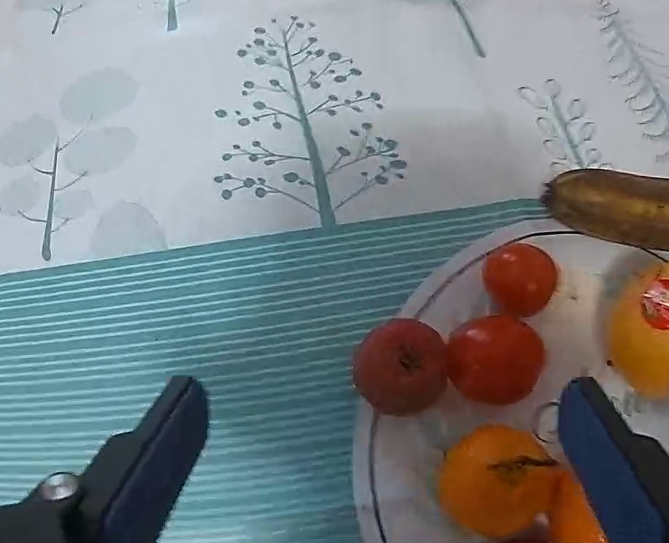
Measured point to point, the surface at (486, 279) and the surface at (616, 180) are 75 mm apart.
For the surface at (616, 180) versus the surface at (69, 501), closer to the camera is the surface at (69, 501).
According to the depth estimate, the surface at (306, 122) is 231 mm from the camera.
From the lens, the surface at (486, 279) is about 193 mm away.
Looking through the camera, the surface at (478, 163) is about 227 mm away.
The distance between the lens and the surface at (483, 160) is 227 mm.
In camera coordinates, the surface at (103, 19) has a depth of 256 mm.
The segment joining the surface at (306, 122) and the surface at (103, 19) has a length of 150 mm.
